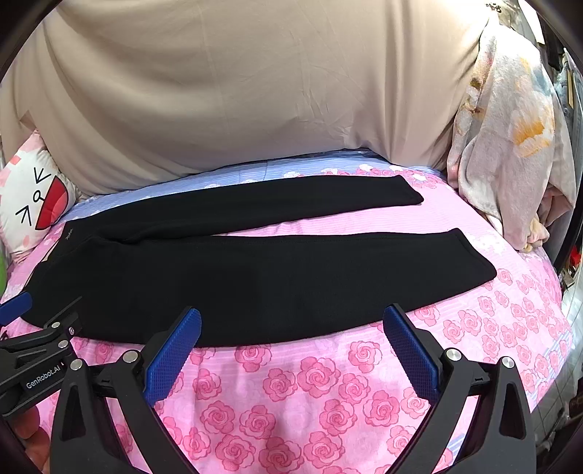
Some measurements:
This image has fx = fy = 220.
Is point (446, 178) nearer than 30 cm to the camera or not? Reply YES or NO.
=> NO
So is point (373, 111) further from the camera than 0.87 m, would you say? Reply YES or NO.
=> NO
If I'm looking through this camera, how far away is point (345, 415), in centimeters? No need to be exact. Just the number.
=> 15
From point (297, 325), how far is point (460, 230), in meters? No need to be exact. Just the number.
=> 0.32
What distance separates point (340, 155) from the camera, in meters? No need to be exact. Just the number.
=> 0.59
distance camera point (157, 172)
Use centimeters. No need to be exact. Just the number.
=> 53
